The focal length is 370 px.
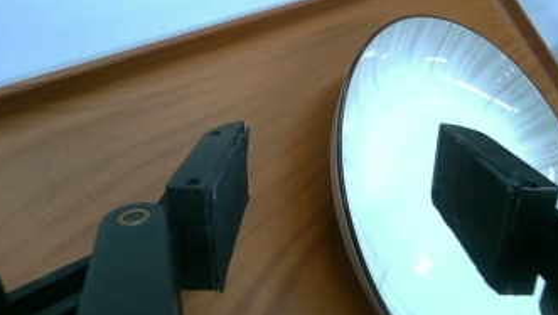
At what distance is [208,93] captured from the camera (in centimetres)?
14.8

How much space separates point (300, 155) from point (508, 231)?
0.315ft

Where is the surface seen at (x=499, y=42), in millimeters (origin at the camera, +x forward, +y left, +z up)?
(274, -175, 91)

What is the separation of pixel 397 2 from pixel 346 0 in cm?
4.7

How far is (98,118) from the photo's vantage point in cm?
12.7

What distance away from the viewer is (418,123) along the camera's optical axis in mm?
192

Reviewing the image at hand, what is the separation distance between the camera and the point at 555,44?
33.1 centimetres

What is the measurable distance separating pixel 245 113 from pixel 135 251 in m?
0.10

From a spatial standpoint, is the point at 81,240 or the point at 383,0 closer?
the point at 81,240

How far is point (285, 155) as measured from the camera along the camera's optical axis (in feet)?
0.51

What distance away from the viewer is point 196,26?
0.518 ft

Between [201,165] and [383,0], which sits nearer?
[201,165]

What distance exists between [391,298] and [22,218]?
0.13 meters

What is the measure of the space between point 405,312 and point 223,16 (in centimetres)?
15.1

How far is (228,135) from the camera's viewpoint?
3.80 inches

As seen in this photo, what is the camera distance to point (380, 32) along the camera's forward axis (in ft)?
0.52

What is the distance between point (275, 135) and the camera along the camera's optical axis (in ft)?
0.51

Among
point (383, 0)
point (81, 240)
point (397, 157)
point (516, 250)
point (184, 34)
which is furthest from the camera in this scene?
point (383, 0)

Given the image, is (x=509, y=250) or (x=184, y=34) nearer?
(x=509, y=250)

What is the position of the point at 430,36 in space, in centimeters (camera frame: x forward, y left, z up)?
(18.6, -8.0, 6.4)

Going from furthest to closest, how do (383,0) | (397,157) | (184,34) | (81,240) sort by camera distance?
(383,0)
(397,157)
(184,34)
(81,240)

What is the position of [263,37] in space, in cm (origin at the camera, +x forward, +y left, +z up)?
(16.7, 0.7, 5.5)

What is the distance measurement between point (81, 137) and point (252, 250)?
69 mm
